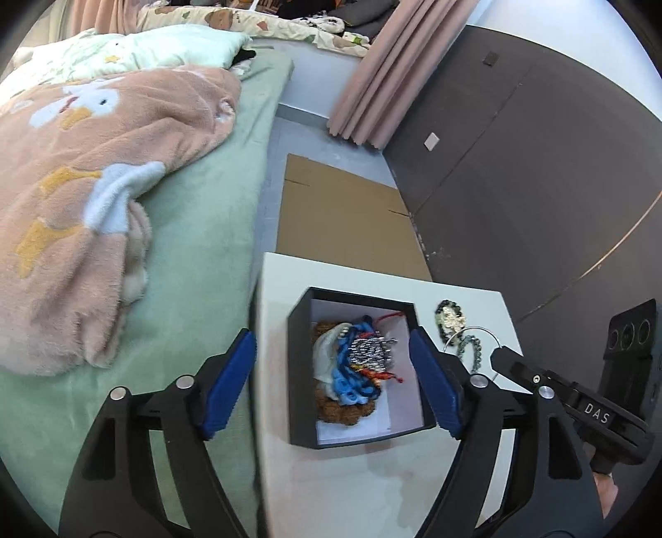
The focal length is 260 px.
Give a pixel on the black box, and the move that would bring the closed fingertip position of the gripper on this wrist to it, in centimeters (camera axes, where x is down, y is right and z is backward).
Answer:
[305,414], offset (6.6, -1.8, -2.0)

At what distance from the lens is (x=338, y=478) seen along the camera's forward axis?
6.32 inches

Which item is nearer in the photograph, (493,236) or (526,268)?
(526,268)

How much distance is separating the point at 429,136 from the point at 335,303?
1.40 meters

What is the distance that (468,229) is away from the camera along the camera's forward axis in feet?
3.11

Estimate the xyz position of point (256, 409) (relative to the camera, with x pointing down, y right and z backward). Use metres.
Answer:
(0.121, -0.063, -0.182)

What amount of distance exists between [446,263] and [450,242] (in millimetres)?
96

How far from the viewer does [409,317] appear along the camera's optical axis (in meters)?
0.23

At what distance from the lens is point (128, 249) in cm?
17.0

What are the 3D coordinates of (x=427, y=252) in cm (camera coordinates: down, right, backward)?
(-6.4, 46.0, -116.9)

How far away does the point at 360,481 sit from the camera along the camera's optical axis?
0.16 m

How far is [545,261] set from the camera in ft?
1.99

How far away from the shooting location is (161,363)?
0.531 ft

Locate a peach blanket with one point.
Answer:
(83, 186)

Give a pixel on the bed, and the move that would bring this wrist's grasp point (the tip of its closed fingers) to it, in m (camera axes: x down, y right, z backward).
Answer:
[194,231], offset (-0.072, -0.149, -0.115)

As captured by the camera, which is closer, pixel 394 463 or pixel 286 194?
pixel 394 463

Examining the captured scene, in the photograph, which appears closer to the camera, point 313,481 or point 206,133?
point 313,481

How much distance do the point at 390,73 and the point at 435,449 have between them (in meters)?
1.64

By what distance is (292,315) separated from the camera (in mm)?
214

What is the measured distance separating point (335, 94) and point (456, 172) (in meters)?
0.94
